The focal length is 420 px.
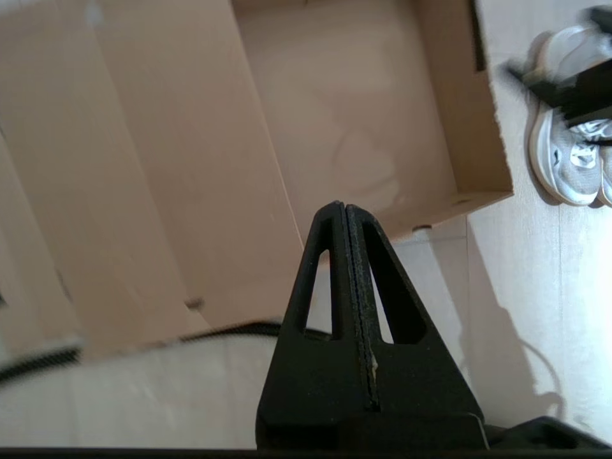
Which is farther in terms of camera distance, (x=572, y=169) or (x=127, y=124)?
(x=572, y=169)

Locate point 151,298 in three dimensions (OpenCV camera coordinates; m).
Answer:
(-0.200, 0.090, 0.536)

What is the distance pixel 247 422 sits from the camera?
0.61 m

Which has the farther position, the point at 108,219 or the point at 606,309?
the point at 606,309

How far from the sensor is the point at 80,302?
1.787ft

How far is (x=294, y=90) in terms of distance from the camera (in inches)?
23.22

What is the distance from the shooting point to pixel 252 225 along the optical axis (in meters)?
0.50

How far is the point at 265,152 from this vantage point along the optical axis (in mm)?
481

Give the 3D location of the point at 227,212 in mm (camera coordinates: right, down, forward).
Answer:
(-95, -20, 504)

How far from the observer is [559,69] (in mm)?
692

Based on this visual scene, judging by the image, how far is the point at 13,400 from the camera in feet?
1.75

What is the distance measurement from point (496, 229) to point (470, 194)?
135 mm

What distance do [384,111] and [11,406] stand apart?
2.141ft

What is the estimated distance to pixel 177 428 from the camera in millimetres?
589

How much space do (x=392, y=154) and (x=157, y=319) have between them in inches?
16.16

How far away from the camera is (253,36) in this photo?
0.57 meters

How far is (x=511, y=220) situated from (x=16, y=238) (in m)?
0.75

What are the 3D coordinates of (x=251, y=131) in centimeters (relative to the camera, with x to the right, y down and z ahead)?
(-6.3, -11.3, 48.1)

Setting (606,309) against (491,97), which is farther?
(606,309)

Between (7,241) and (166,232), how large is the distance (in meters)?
0.20

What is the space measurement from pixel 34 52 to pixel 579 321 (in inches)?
38.00
